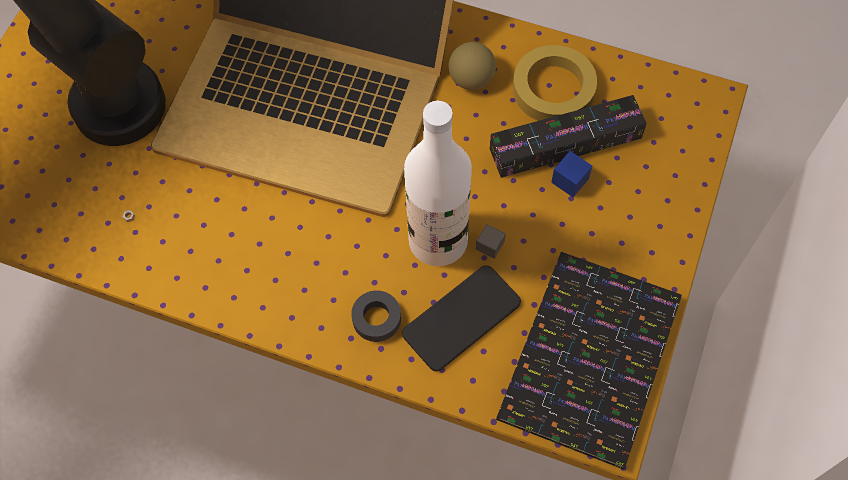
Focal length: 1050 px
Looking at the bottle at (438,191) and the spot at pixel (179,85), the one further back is the spot at pixel (179,85).
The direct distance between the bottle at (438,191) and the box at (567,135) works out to twenty-eight centimetres.
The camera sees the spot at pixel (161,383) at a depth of two hundred three centimetres.
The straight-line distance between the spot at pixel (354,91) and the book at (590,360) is forty-nine centimetres.
